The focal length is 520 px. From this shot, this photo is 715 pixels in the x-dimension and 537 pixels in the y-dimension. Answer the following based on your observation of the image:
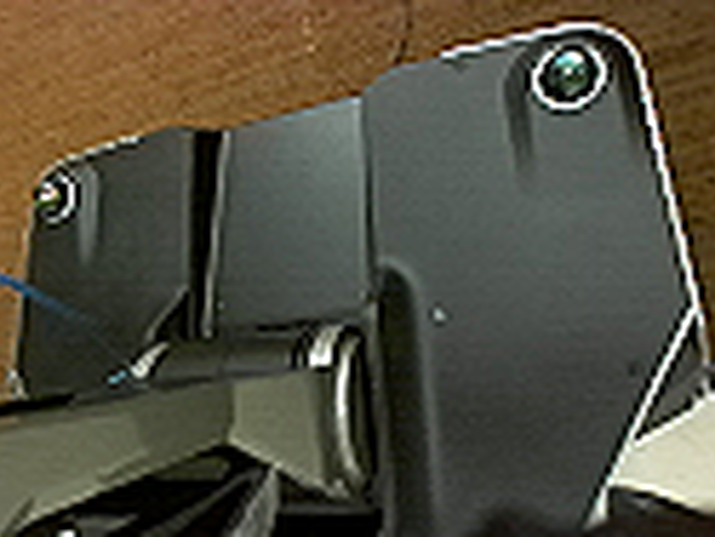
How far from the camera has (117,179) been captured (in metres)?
0.568

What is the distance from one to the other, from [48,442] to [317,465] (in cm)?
18.7

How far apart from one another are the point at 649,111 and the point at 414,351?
0.258 meters

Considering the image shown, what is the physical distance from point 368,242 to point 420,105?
5.14 inches

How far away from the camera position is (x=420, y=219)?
0.436 metres

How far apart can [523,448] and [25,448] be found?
323mm

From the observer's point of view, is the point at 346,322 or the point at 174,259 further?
the point at 174,259

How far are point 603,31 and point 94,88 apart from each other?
2.647ft

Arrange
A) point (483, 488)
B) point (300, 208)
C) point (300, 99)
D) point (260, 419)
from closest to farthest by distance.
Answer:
point (260, 419), point (483, 488), point (300, 208), point (300, 99)

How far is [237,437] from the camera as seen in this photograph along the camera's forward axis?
0.289m

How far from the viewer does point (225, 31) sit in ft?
2.675

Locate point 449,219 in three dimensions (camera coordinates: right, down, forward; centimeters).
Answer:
(7.6, -4.0, 42.9)

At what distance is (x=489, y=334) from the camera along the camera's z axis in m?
0.403

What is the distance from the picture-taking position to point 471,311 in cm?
40.9

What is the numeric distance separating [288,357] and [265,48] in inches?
23.69

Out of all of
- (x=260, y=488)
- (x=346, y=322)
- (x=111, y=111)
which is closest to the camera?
(x=260, y=488)

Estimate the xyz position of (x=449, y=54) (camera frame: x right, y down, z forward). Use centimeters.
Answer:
(8.2, -19.2, 46.1)

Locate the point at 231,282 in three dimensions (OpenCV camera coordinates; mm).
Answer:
(-126, 14, 519)

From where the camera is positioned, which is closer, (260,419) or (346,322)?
(260,419)

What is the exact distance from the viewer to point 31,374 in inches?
22.15

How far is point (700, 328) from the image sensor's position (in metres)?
0.358

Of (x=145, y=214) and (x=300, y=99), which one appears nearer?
(x=145, y=214)

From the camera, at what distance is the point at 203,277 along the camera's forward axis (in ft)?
1.701
